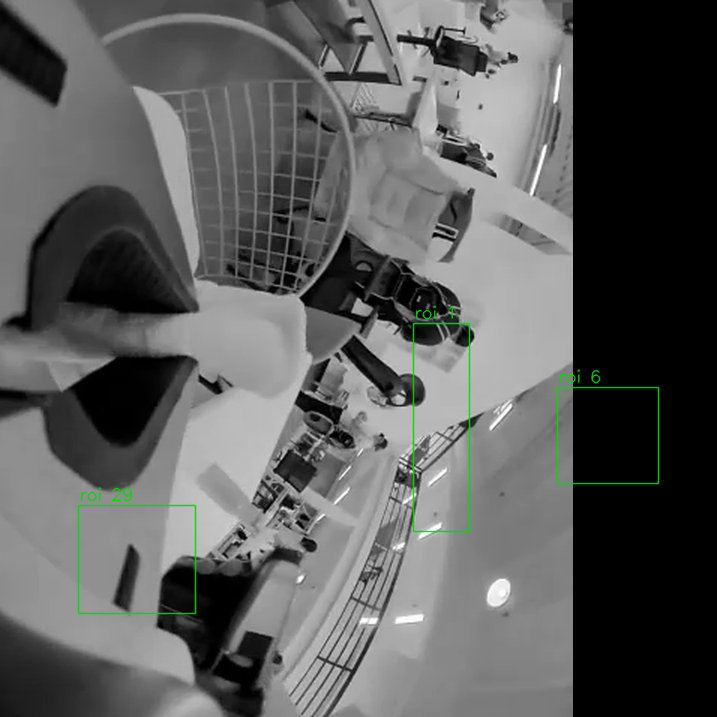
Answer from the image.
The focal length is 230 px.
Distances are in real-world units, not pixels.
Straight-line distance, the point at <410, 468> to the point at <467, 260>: 6.36 m.
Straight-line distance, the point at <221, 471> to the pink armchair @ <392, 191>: 1.62 m.
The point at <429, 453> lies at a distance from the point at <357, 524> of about 3.14 m.
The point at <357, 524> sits 4.42 m from the camera.
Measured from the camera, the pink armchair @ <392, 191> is 1.08 m away.
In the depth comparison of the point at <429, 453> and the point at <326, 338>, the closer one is the point at <326, 338>.
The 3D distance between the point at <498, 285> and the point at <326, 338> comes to 3.10 m.
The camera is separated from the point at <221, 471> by 0.43 m.
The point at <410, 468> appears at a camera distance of 6.17 m.
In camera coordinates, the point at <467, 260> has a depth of 2.20 m.
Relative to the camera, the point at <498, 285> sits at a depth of 2.09 m.
